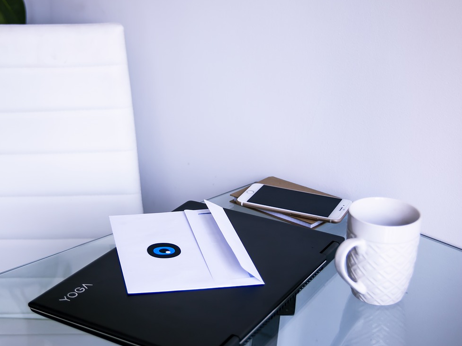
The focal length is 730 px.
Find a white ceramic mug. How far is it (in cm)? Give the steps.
Pixel: (379, 250)
Endpoints: (371, 303), (386, 197)
Size in the image = sqrt((386 - 371)^2 + (303 - 197)^2) = 107 px
True size: about 11.8 cm
Depth = focal length * true size / size in the image = 730 * 11.8 / 107 = 80.5 cm
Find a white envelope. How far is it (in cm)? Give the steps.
Pixel: (191, 248)
Endpoints: (116, 244), (252, 261)
Size in the image = sqrt((252 - 116)^2 + (261 - 244)^2) = 137 px
True size: about 15.8 cm
Depth = focal length * true size / size in the image = 730 * 15.8 / 137 = 84.2 cm
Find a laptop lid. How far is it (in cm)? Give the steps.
Pixel: (193, 310)
Endpoints: (33, 310), (331, 257)
Size in the image = sqrt((331 - 33)^2 + (310 - 257)^2) = 303 px
True size: about 31.6 cm
Depth = focal length * true size / size in the image = 730 * 31.6 / 303 = 76.1 cm
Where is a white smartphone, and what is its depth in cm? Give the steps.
Pixel: (295, 203)
Endpoints: (242, 194), (347, 210)
Size in the image = sqrt((347 - 242)^2 + (210 - 194)^2) = 106 px
True size: about 15.0 cm
Depth = focal length * true size / size in the image = 730 * 15.0 / 106 = 103.3 cm
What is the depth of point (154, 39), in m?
1.28
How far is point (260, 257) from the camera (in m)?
0.84
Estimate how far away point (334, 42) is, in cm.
102.4
